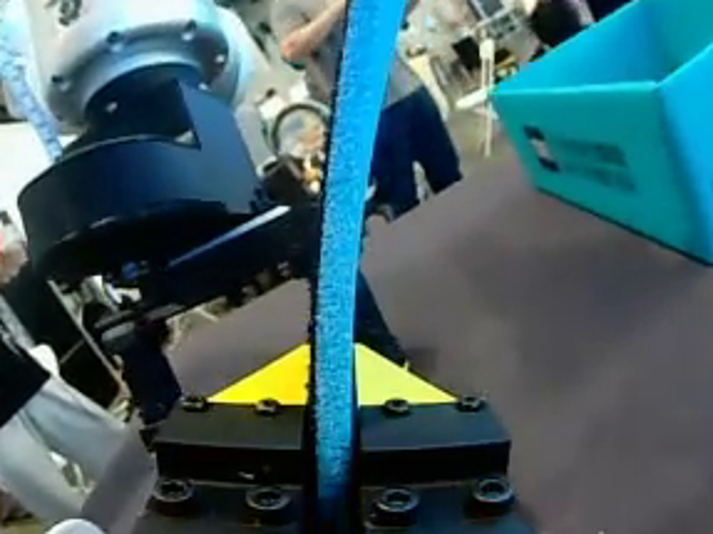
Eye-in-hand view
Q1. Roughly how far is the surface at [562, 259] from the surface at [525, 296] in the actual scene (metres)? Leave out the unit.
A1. 0.053

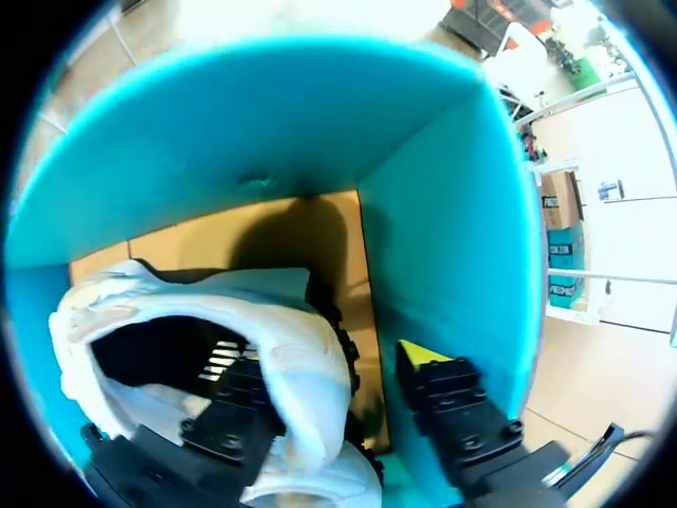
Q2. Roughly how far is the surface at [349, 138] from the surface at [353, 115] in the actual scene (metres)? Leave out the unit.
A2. 0.017

